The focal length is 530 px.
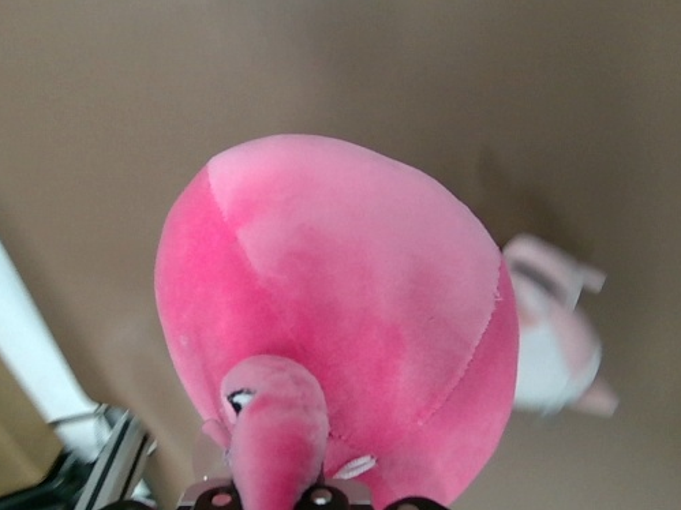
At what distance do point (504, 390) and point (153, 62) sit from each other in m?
0.436

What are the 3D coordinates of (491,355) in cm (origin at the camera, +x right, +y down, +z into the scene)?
(5.3, 3.6, 18.8)

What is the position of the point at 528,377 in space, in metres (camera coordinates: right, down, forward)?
(0.160, 0.104, 0.455)

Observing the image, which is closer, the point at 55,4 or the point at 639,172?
the point at 55,4

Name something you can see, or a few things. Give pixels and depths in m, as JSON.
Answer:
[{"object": "nub", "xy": [274, 465], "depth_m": 0.121}]

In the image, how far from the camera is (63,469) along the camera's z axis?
655 millimetres

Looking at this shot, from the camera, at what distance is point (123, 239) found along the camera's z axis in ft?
1.815

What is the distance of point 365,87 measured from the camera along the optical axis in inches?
19.83

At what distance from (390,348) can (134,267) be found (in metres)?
0.464

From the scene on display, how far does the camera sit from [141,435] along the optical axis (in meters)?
0.638

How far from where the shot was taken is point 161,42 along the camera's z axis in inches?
18.74

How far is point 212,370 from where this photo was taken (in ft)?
0.531

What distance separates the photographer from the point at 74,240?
55.1cm

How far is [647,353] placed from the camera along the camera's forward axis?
0.652 meters

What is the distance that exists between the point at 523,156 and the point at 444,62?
12.6cm

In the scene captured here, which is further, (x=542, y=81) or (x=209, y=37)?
(x=542, y=81)

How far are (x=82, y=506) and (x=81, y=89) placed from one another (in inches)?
16.71
